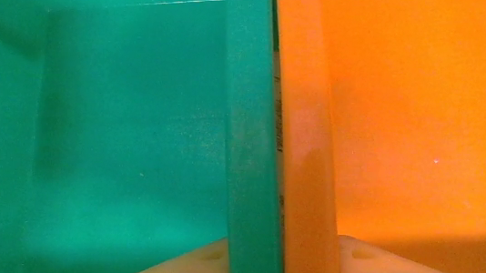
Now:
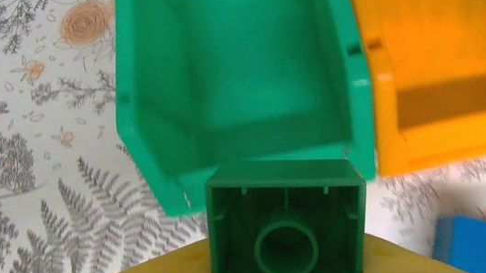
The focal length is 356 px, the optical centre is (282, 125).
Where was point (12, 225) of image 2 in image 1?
out of view
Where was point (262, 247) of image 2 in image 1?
moved
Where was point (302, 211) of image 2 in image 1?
moved
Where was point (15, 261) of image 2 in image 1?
out of view
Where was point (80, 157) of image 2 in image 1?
out of view
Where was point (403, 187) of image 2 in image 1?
out of view
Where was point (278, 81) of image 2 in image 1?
out of view
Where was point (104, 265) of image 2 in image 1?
out of view
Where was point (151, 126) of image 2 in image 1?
out of view
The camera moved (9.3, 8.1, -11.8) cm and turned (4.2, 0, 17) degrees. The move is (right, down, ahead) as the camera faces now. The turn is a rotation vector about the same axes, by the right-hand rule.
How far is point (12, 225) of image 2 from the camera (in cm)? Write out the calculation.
Match in image 1: out of view, so can't triangulate
Estimated depth ~ 24.3 cm
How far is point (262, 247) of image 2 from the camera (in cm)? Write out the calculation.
Match in image 1: it moved, so can't triangulate
Estimated depth ~ 7.4 cm
